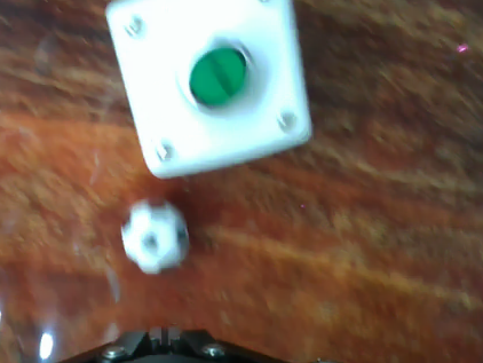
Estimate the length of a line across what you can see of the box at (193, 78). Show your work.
Actual size ≈ 6.6 cm
Endpoints: (127, 90), (300, 61)
Apparent size = √((300 - 127)² + (90 - 61)²) = 175 px
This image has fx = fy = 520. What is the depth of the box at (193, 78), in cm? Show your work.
Depth = focal length · actual size / apparent size = 520 · 6.6 / 175 = 19.6 cm
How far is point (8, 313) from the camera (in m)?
0.292
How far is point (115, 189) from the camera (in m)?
0.278
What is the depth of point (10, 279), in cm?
28.8
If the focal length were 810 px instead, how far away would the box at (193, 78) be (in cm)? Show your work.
Depth = focal length · actual size / apparent size = 810 · 6.6 / 175 = 30.5 cm
